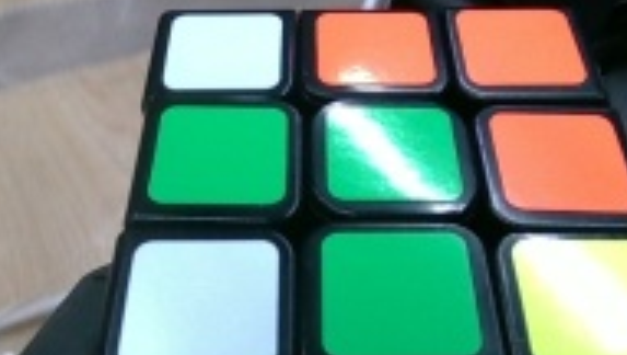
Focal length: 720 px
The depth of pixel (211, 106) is eighty-eight millimetres.
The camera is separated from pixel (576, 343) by sixty-nine millimetres.
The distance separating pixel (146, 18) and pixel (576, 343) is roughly two hundred twenty-three millimetres.
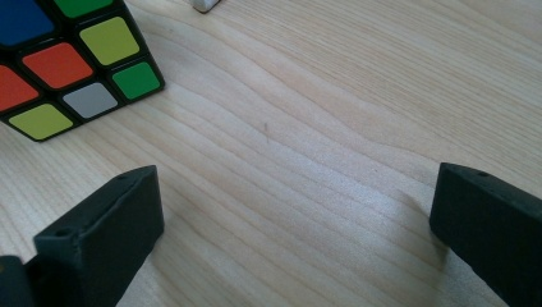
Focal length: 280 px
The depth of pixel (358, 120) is one hundred sixteen millimetres.
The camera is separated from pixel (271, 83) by one hundred twenty-five millimetres.
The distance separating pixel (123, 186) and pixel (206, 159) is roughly forty millimetres.
